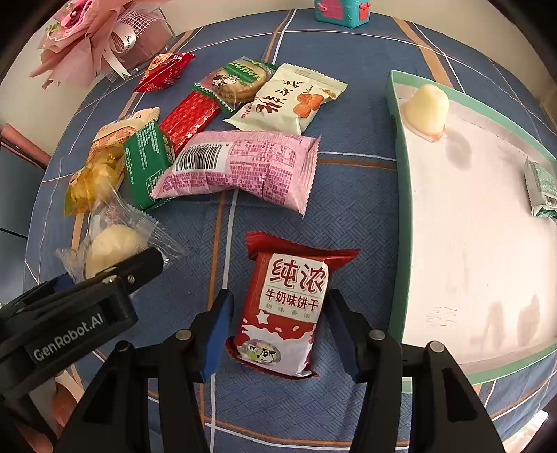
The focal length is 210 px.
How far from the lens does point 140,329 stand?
0.468ft

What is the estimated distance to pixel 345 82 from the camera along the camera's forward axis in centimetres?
15.9

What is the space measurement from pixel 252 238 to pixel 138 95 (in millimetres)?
329

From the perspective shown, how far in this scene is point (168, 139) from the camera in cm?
15.7

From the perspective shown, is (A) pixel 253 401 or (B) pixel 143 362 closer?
(B) pixel 143 362

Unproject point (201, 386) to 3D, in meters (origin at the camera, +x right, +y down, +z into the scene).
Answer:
(-0.057, 0.109, 0.124)

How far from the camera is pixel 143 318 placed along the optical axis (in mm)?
144

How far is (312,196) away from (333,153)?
1.53 inches

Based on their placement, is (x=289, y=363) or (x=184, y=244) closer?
(x=289, y=363)

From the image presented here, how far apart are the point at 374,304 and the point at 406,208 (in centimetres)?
6.1

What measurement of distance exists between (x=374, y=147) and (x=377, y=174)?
0.025 meters

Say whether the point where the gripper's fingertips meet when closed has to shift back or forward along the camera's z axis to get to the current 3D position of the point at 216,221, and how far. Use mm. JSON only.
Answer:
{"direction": "forward", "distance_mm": 22}

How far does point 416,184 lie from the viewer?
128 mm

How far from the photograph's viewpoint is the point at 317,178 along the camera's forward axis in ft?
0.472

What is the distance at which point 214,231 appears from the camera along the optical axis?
0.489 ft

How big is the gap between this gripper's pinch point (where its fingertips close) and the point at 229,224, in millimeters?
62

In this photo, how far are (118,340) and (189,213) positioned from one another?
5.69 inches

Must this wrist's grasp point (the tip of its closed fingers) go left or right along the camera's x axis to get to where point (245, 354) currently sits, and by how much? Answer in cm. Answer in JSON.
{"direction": "left", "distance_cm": 1.8}

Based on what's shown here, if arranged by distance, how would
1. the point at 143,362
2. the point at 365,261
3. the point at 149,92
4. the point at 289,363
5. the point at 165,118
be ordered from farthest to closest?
the point at 149,92 > the point at 165,118 > the point at 365,261 > the point at 289,363 > the point at 143,362

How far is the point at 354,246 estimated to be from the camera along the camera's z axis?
130 mm

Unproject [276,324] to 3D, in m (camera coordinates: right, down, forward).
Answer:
(-0.001, 0.043, 0.101)

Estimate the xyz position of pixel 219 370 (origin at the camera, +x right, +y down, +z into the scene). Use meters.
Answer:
(-0.041, 0.091, 0.125)

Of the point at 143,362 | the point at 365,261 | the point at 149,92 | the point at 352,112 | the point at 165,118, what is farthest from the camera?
the point at 149,92

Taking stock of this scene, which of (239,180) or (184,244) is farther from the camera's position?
(184,244)

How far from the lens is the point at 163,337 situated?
5.43 inches

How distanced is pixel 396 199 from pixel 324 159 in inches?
2.33

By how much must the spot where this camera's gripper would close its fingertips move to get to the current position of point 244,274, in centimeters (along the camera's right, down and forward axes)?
(-2.3, -1.3, 1.0)
